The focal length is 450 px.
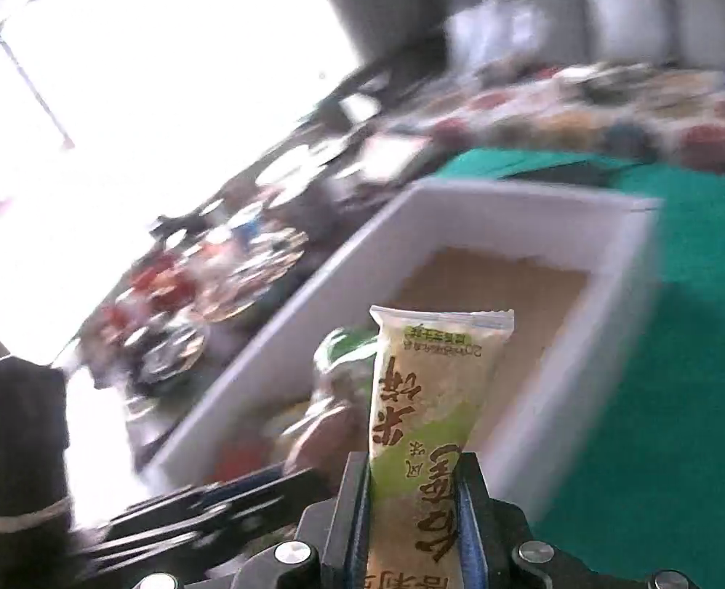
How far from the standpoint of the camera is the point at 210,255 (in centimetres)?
98.7

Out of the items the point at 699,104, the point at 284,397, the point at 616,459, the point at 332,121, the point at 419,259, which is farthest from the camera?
the point at 332,121

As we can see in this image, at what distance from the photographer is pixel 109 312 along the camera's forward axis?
1.119m

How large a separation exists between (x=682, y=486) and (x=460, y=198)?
38.2cm

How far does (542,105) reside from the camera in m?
0.988

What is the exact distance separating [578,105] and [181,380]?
1.045 metres

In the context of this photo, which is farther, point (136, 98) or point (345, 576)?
point (136, 98)

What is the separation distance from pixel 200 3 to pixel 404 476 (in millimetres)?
2624

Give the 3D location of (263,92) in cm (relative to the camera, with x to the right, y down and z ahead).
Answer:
(-56.8, -114.3, 230.5)

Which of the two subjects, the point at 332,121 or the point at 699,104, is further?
the point at 332,121

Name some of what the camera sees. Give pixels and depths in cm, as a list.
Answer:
- patterned cover (667, 110): 74.0 cm
- cluttered side table (209, 278): 92.4 cm

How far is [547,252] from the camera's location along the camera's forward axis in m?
0.461

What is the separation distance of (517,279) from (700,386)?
0.767 ft

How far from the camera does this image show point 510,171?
0.671 meters

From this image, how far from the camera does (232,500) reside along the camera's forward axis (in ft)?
0.503

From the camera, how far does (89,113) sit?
2.081 metres

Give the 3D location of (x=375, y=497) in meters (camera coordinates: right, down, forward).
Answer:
(0.003, 0.050, 0.103)

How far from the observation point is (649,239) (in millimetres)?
324
